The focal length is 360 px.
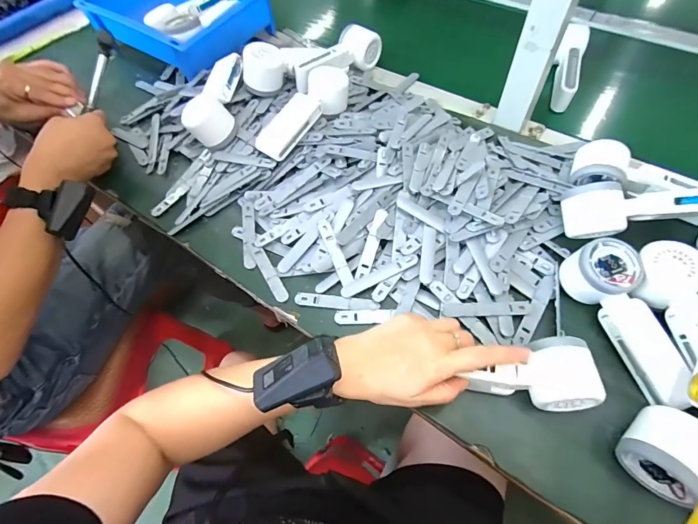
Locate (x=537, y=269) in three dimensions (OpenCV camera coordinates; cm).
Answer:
(21.6, 0.9, 41.2)

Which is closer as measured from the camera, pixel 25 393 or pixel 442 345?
pixel 442 345

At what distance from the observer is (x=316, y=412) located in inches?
40.54

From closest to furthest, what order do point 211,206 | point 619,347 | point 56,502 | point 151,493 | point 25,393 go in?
point 56,502
point 151,493
point 619,347
point 211,206
point 25,393

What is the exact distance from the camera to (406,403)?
303mm

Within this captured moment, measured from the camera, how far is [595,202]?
0.542 metres

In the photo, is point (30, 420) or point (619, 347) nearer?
point (619, 347)

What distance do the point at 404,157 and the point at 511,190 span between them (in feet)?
0.456

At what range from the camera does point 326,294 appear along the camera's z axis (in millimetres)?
415

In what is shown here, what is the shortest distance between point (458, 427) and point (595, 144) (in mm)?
378

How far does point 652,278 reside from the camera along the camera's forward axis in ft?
1.196

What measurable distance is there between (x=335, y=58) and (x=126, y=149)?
0.359 meters

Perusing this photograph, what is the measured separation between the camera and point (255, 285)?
1.411 ft

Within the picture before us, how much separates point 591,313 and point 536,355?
109 mm

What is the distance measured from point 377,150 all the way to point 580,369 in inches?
13.24

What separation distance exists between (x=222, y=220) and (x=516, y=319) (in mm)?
383

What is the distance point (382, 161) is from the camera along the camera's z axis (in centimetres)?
47.0

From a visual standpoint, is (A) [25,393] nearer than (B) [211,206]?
No

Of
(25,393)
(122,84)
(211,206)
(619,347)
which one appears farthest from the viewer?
(122,84)

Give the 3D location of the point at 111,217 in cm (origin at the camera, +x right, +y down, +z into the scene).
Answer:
(-42.0, -7.9, 63.3)

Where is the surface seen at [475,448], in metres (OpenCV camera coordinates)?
(0.117, 0.173, 0.333)

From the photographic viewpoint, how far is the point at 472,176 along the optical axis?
1.442 feet

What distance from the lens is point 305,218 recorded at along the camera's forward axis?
1.479 ft
